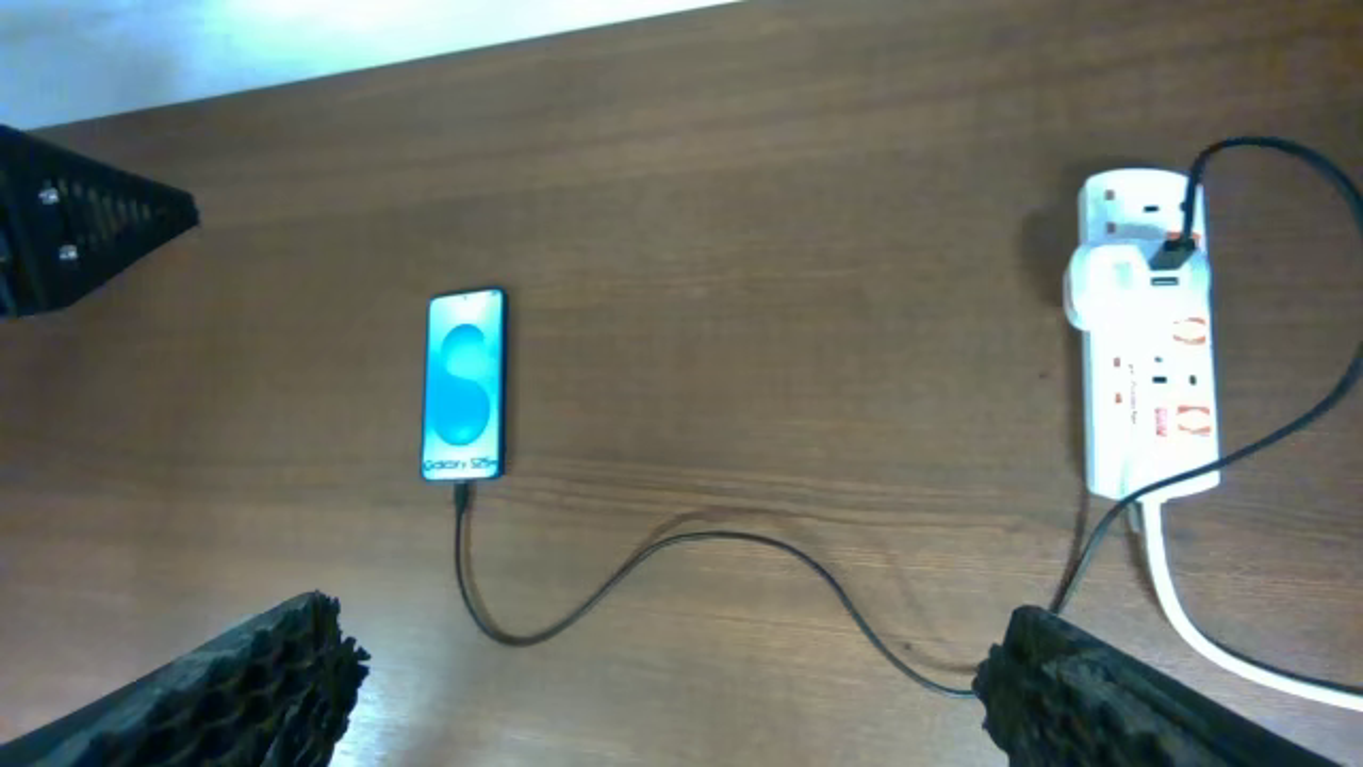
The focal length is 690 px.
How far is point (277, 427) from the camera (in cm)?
63.1
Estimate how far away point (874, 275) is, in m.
0.501
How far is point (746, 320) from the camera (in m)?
0.522
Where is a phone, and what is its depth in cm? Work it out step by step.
Position in the image: (465, 322)
Edge pixels: (462, 481), (466, 293)
Span in pixels = √((466 − 462)² + (481 − 293)²) = 188 px
Actual span ≈ 15.7 cm
Distance from the camera = focal length × actual span / span in pixels = 690 × 15.7 / 188 = 57.6 cm
